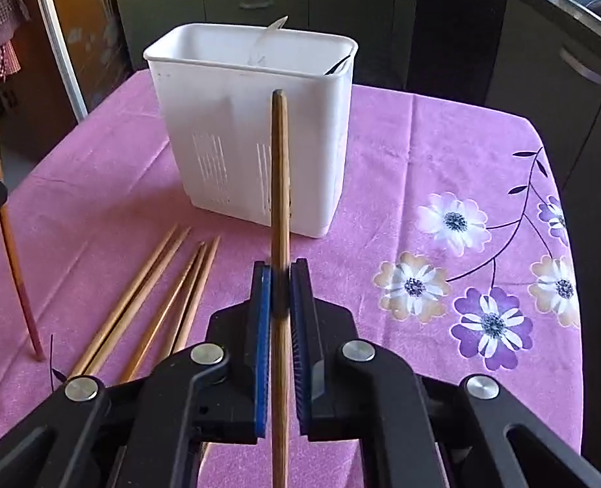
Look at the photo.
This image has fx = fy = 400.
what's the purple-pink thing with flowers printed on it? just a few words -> a floral tablecloth
Of the white slotted utensil holder at pixel (255,132) and the spot at (81,70), which one is farther from the camera? -> spot at (81,70)
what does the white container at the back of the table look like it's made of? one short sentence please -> it looks like it's made of plastic.
How far is the pink flowered tablecloth at pixel (414,154) from me, looking through this camera? Measure in cm. Leave out the unit. -> 41.2
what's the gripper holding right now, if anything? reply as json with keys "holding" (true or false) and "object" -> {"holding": true, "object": "thin wooden stick"}
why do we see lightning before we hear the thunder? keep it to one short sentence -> light travels much faster than sound, so the flash reaches us first.
